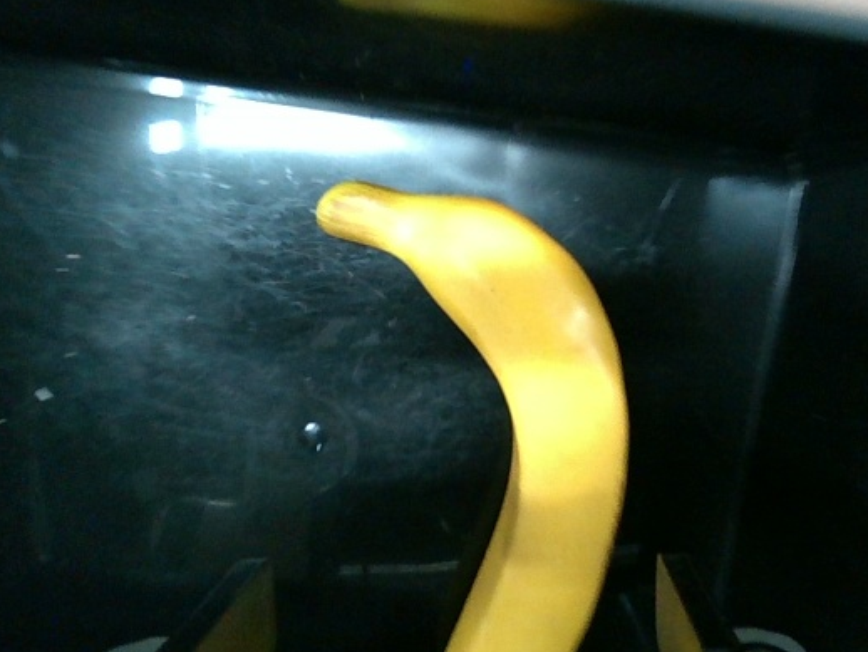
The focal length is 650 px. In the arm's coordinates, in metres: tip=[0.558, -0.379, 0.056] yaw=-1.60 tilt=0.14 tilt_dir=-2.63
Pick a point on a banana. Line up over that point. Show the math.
Banana: pixel (525, 302)
Where the gripper would land: (467, 471)
Gap right in the picture: about 0.018 m
Gap up in the picture: about 0.065 m
Picture right, in the arm's axes = (cos(yaw), sin(yaw)) = (cos(-1.60), sin(-1.60)) = (-0.029, -1.000)
Picture up, in the arm's axes = (-sin(yaw), cos(yaw)) = (1.000, -0.029)
Move = gap right * picture right + gap up * picture up = 0.018 * (-0.029, -1.000) + 0.065 * (1.000, -0.029) = (0.064, -0.020) m
Target = tip + move = (0.558, -0.379) + (0.064, -0.020) = (0.622, -0.399) m
Length of the move = sqrt(0.064^2 + (-0.020)^2) = 0.067 m
Already lined up (within 0.02 m)? 0.067 >= 0.02, so no
